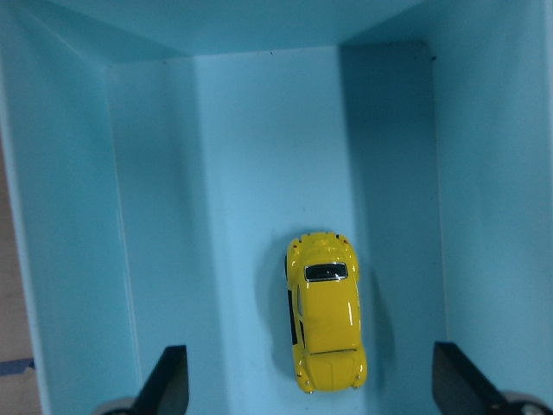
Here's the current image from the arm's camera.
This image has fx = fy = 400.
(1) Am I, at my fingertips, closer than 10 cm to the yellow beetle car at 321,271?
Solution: Yep.
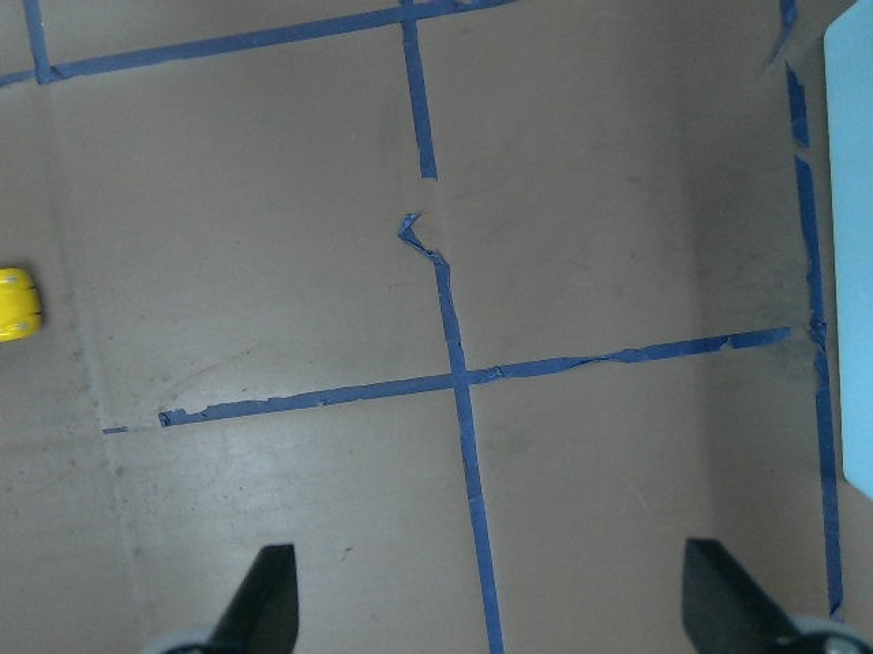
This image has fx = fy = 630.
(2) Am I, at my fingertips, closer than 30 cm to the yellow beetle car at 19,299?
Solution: Nope.
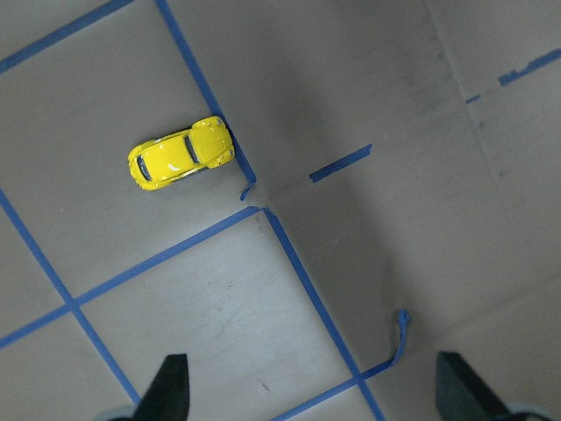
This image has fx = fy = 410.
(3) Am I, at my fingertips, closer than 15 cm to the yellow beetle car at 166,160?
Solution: Nope.
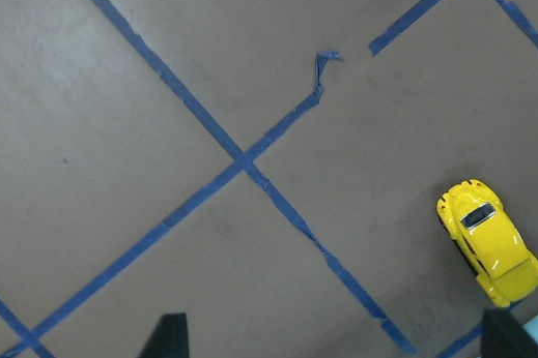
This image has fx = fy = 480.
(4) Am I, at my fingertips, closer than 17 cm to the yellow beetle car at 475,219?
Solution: Nope.
